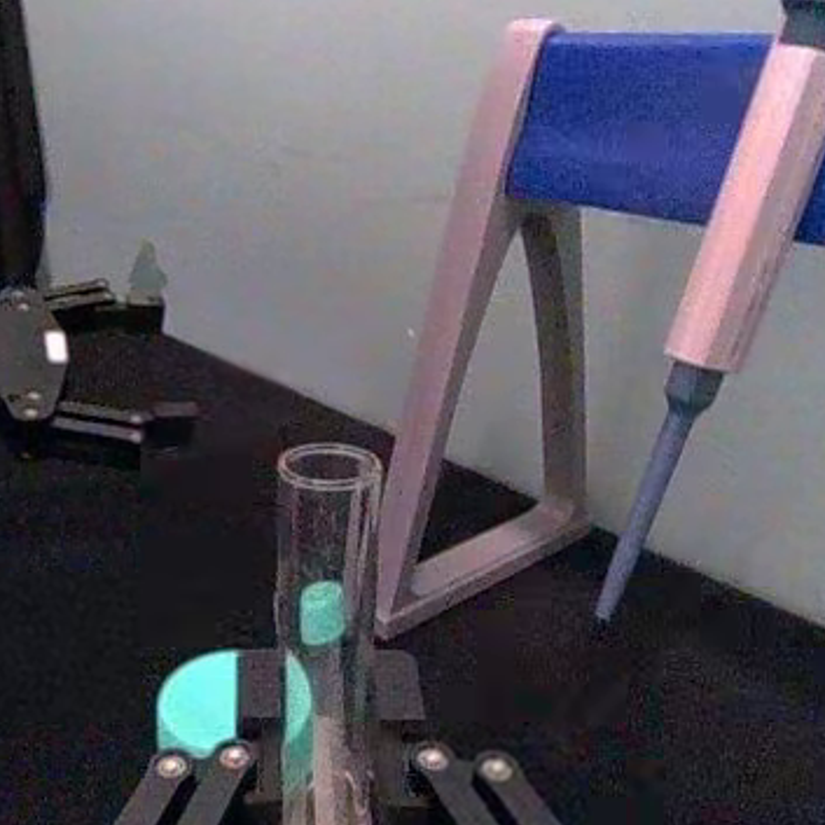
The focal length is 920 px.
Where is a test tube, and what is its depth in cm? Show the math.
Position in the image: (328, 793)
Endpoints: (285, 653), (371, 655)
Apparent size = sqrt((371 - 285)^2 + (655 - 653)^2) = 86 px
Real size ≈ 1.3 cm
Depth = focal length * real size / apparent size = 920 * 1.3 / 86 = 13.9 cm
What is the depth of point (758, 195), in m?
0.282
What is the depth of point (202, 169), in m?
0.765
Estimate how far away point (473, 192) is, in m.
0.395
